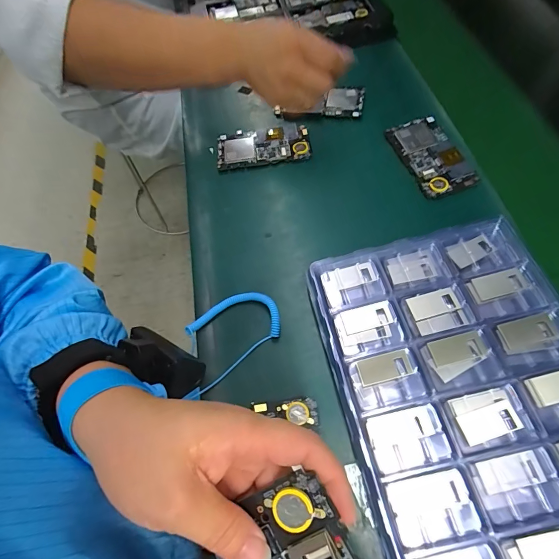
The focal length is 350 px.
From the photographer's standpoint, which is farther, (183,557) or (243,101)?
(243,101)

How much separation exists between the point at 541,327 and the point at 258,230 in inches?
11.53

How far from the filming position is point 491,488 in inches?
10.16

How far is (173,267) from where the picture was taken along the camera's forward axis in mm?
1278

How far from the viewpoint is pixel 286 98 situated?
1.371 feet

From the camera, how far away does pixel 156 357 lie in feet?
0.81

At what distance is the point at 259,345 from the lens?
0.35m

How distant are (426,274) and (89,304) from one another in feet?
0.99

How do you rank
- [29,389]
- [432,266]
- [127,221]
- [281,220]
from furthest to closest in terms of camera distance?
[127,221] > [281,220] > [432,266] > [29,389]

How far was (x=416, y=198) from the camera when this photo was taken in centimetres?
41.5

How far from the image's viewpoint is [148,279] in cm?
126.9

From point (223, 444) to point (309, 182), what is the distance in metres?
0.34

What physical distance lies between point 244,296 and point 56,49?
331 millimetres

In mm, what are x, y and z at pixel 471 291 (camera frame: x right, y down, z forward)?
(178, 11, 325)

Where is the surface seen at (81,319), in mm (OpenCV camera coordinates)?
(-140, 28, 249)

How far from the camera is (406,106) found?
18.90 inches

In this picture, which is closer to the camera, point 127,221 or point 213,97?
point 213,97

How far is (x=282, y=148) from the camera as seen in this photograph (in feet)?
1.55

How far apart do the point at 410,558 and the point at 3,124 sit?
4.404 ft

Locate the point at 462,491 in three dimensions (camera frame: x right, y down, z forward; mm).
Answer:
(132, 153, 253)

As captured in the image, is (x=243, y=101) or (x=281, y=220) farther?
(x=243, y=101)

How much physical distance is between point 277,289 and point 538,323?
240mm

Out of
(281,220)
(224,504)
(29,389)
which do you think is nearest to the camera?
(224,504)
